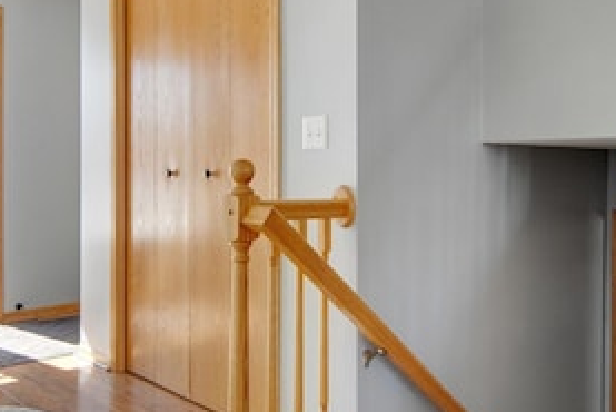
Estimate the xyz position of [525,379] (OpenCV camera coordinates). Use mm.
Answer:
(945, 749, 2987)

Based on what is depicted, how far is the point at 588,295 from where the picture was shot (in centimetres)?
339

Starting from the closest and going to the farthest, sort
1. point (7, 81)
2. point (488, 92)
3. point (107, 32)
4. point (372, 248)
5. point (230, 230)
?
point (230, 230) < point (372, 248) < point (488, 92) < point (107, 32) < point (7, 81)

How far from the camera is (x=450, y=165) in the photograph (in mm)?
2524

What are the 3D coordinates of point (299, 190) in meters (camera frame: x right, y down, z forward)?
(-0.04, -0.06, 2.37)

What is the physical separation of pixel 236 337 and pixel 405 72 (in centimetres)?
108

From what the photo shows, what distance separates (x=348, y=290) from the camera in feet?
6.54

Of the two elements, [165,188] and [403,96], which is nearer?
[403,96]

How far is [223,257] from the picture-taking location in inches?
108

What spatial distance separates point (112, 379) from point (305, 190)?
5.34ft

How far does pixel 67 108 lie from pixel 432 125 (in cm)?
327

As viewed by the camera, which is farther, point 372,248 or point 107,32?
point 107,32

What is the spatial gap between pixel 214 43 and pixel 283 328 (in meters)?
1.21

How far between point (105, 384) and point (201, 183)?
3.75ft

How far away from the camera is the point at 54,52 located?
471 centimetres

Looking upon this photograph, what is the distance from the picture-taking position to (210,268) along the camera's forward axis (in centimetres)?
282

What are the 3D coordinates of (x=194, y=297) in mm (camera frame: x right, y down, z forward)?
(-502, 393, 2921)

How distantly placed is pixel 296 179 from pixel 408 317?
62 cm

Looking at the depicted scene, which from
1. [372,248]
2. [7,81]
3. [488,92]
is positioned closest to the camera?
[372,248]

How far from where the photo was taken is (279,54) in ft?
7.81

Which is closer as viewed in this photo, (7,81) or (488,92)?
(488,92)

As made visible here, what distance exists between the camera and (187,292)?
117 inches

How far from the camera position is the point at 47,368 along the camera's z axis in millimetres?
3509
